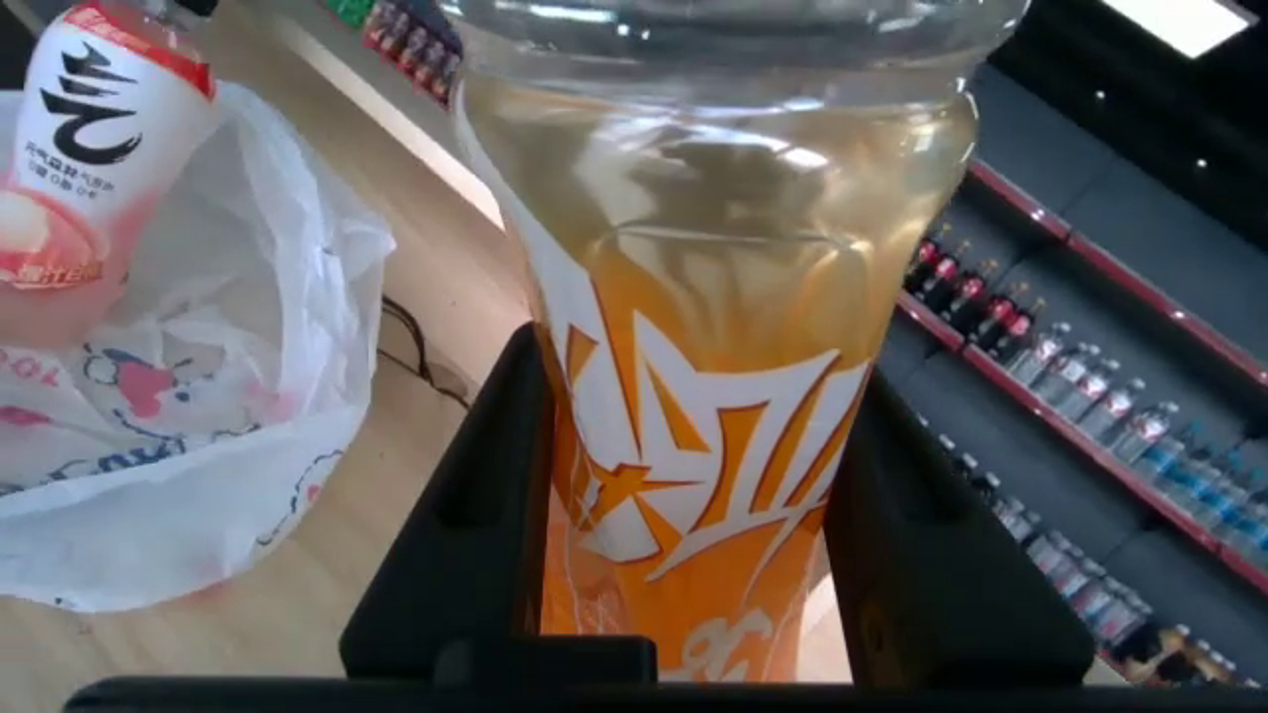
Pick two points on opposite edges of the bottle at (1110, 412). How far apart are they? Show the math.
Physical span ~ 21.2 cm
Edge pixels: (1087, 435), (1142, 381)
Apparent span = sqrt((1142 - 1087)**2 + (435 - 381)**2) = 77 px
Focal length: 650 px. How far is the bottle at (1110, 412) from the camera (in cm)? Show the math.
Distance from the camera = focal length * physical span / apparent span = 650 * 21.2 / 77 = 179.0 cm
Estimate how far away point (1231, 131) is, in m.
1.80
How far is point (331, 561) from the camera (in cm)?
34.9
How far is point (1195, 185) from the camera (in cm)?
182.8
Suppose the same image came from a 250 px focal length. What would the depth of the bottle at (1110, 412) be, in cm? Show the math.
Distance from the camera = focal length * physical span / apparent span = 250 * 21.2 / 77 = 68.8 cm
